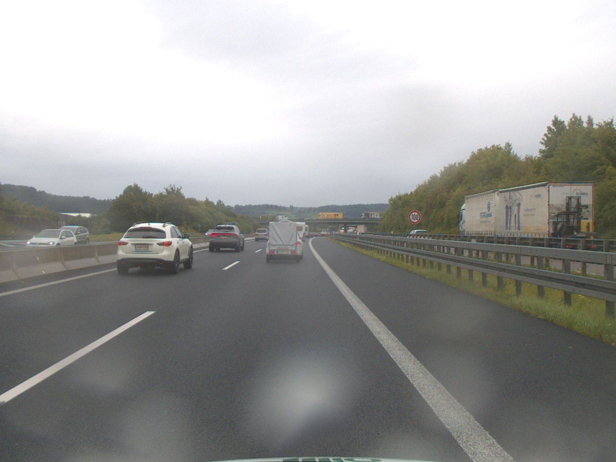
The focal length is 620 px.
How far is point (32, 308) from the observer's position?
11.6 meters

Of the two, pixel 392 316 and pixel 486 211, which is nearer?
pixel 392 316

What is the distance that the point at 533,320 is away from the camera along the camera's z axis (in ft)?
35.4

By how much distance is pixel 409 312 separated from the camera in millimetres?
11493

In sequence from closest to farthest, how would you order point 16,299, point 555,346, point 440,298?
point 555,346 → point 16,299 → point 440,298

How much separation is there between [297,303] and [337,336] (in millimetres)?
3841

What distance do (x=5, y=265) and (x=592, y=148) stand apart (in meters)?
49.0

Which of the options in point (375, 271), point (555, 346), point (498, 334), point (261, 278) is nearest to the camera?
point (555, 346)

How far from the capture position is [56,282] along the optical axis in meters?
17.0

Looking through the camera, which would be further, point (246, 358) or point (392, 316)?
point (392, 316)

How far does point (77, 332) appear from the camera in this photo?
904 centimetres

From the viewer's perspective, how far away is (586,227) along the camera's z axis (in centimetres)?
3346

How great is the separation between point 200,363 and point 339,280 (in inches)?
460

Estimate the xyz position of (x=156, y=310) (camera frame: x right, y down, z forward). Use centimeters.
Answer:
(-282, 140, 1152)

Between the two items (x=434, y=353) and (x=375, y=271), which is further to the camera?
(x=375, y=271)

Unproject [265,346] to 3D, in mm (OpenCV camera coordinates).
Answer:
(-559, 1438, 8123)

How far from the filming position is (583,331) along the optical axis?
9.65 m

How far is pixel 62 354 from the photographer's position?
24.2 ft

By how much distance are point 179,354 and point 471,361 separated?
11.4 ft

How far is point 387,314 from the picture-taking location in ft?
37.0

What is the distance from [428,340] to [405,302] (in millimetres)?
4402

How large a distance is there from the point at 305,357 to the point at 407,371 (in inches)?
50.4

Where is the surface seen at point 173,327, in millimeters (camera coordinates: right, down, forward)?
(-2067, 1418, 9534)
